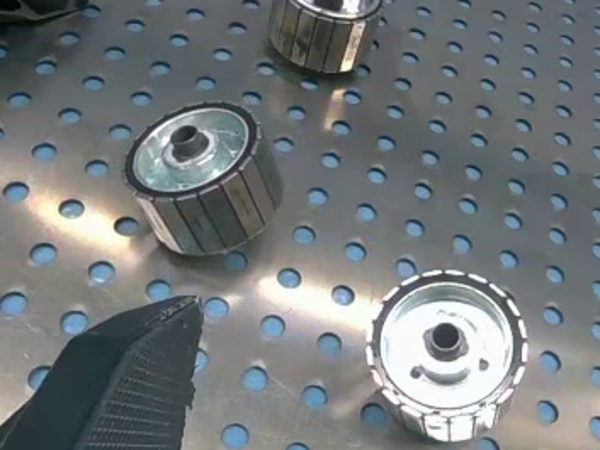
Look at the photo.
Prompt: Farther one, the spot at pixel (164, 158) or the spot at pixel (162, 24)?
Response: The spot at pixel (162, 24)

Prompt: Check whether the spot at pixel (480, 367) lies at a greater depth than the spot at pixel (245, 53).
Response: No

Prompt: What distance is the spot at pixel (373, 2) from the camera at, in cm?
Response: ~23.7 cm

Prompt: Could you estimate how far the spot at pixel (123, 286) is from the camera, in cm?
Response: ~18.3 cm

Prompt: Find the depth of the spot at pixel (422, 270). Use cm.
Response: ~20.5 cm

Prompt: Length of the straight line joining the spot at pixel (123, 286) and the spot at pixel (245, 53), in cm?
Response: ~10.6 cm

